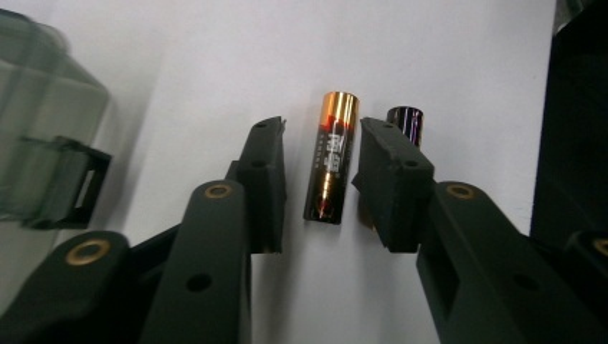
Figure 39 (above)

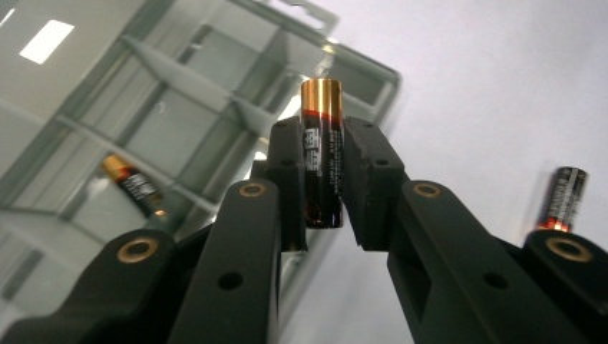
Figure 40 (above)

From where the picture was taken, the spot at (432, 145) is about 18 centimeters away.
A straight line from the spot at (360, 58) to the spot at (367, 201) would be 9 centimeters long.
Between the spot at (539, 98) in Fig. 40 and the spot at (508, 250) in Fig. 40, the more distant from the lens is the spot at (539, 98) in Fig. 40.
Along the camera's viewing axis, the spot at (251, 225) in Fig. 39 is 8 centimeters out.
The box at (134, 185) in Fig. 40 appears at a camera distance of 16 centimeters.
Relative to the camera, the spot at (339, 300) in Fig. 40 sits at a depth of 16 centimeters.
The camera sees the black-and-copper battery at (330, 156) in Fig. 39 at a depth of 11 centimeters.
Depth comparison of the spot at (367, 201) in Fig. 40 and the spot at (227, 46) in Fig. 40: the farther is the spot at (227, 46) in Fig. 40.
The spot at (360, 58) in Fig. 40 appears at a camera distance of 15 centimeters.
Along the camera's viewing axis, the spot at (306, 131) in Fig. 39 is 13 centimeters out.
